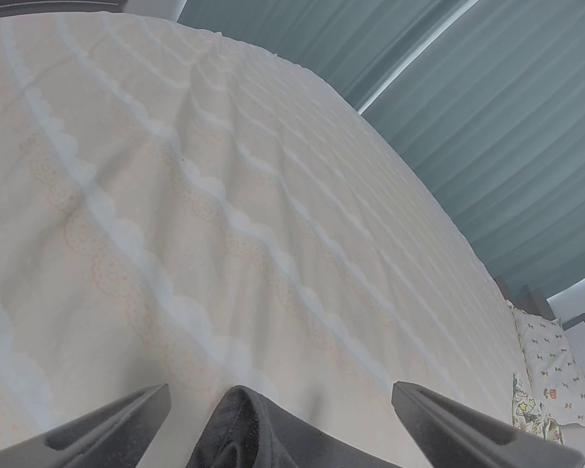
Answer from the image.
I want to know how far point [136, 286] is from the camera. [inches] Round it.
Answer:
around 4 in
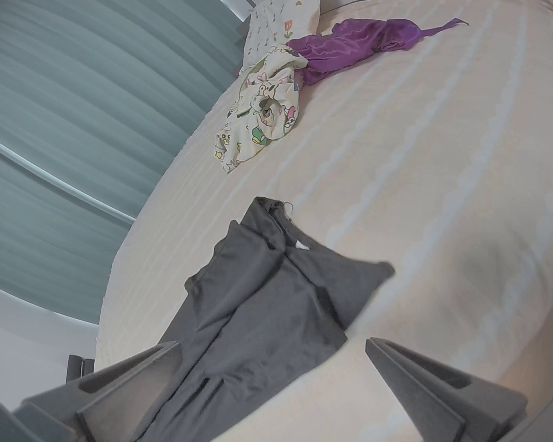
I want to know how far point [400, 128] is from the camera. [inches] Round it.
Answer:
around 8 in
